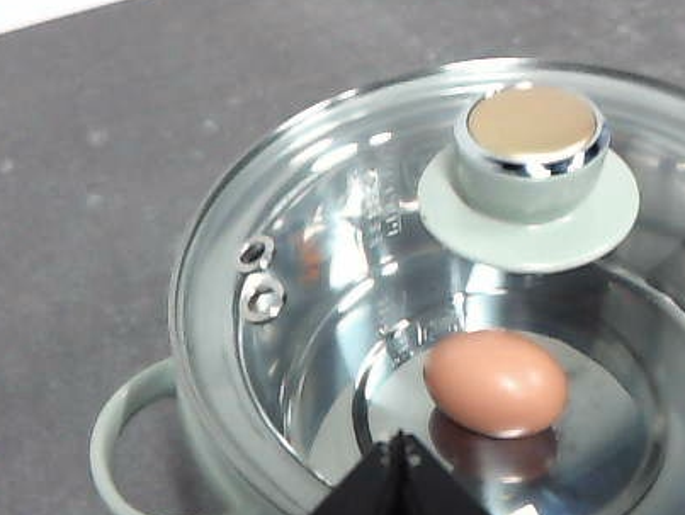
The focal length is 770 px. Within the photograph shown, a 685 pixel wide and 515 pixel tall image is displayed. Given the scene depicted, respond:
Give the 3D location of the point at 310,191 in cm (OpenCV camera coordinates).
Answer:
(-1.3, -2.7, 32.2)

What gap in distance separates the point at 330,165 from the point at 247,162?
0.03 metres

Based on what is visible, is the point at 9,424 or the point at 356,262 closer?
the point at 356,262

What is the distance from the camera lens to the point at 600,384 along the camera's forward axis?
341 mm

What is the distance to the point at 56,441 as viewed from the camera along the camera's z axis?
41.3 cm

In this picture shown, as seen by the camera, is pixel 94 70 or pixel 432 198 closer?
pixel 432 198

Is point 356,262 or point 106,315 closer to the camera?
point 356,262

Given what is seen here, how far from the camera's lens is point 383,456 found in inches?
4.62

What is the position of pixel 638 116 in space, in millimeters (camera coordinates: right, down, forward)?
(121, -58, 313)

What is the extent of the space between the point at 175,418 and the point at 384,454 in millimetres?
316

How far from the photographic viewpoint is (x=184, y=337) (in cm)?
26.3

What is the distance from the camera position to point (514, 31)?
0.62 m

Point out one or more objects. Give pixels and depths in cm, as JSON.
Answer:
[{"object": "seated lid", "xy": [352, 237], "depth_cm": 33.3}, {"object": "egg", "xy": [493, 381], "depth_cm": 29.2}]

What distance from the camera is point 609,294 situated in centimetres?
33.8

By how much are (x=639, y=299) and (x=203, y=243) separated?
0.19 metres

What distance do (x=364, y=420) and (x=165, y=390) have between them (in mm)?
92

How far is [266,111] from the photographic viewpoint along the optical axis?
0.59m

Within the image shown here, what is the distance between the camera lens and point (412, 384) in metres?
0.34
